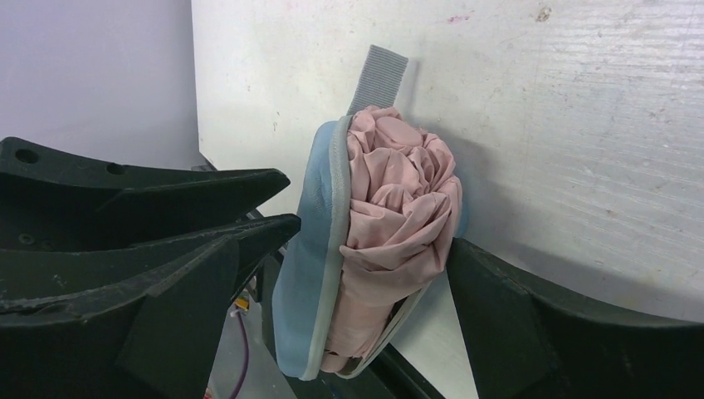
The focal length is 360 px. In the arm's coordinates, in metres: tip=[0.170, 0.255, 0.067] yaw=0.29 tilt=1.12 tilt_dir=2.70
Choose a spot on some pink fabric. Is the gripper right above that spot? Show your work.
Pink fabric: at (407, 189)
Spot straight below the gripper: (342, 243)
Gap right in the picture: about 0.017 m
Gap up in the picture: about 0.023 m
Picture right, in the arm's axes = (cos(yaw), sin(yaw)) = (cos(0.29), sin(0.29)) = (0.958, 0.286)
Picture up, in the arm's axes = (-sin(yaw), cos(yaw)) = (-0.286, 0.958)
Move = gap right * picture right + gap up * picture up = 0.017 * (0.958, 0.286) + 0.023 * (-0.286, 0.958) = (0.010, 0.027) m
New position = tip + move = (0.170, 0.255) + (0.010, 0.027) = (0.180, 0.282) m
Length of the move = sqrt(0.010^2 + 0.027^2) = 0.029 m
Lined up (within 0.02 m)? 0.029 >= 0.02, so no
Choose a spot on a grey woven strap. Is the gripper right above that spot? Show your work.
Grey woven strap: at (384, 66)
Spot straight below the gripper: (342, 243)
Gap right in the picture: about -0.029 m (measured in the arm's xy plane; from this camera angle, the point appears right of the landing spot)
Gap up in the picture: about 0.075 m
Picture right, in the arm's axes = (cos(yaw), sin(yaw)) = (cos(0.29), sin(0.29)) = (0.958, 0.286)
Picture up, in the arm's axes = (-sin(yaw), cos(yaw)) = (-0.286, 0.958)
Move = gap right * picture right + gap up * picture up = -0.029 * (0.958, 0.286) + 0.075 * (-0.286, 0.958) = (-0.049, 0.064) m
New position = tip + move = (0.170, 0.255) + (-0.049, 0.064) = (0.121, 0.319) m
Length of the move = sqrt((-0.049)^2 + 0.064^2) = 0.081 m
Lined up (within 0.02 m)? 0.081 >= 0.02, so no
